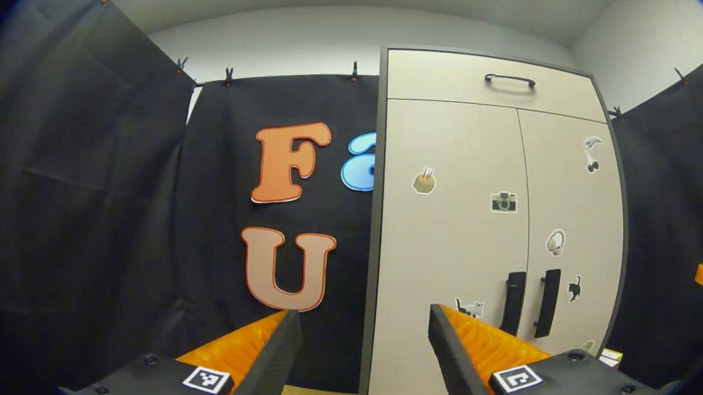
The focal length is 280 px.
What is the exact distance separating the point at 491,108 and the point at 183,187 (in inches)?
41.16

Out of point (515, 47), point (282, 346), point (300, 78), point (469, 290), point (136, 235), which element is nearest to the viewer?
point (282, 346)

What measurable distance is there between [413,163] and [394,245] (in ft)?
0.526

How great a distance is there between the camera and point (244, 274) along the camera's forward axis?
2.947 ft

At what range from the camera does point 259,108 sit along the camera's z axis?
39.02 inches

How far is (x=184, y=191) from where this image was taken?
2.999 feet

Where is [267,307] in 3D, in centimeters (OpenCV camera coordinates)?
(-30.7, 45.6, 88.4)

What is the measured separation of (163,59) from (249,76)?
43.8 cm

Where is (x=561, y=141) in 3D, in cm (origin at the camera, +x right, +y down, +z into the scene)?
(42.4, -12.3, 41.9)

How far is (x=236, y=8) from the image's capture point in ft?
5.685

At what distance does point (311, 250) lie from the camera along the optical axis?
0.882 m

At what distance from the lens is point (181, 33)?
1.745m

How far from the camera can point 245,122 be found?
97.8 cm

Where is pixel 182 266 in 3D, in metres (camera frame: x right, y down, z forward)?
(-0.638, 0.304, 0.860)

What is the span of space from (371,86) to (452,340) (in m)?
1.057

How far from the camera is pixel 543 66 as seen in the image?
45.3 cm

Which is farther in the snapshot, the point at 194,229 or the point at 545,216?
the point at 194,229

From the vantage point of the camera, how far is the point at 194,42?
1698mm

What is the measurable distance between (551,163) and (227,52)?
215.6 centimetres

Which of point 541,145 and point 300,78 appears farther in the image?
point 300,78

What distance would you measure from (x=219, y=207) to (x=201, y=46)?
1.806 meters

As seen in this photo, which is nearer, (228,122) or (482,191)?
(482,191)

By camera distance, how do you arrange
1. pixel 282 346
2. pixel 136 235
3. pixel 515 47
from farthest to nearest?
pixel 515 47
pixel 136 235
pixel 282 346
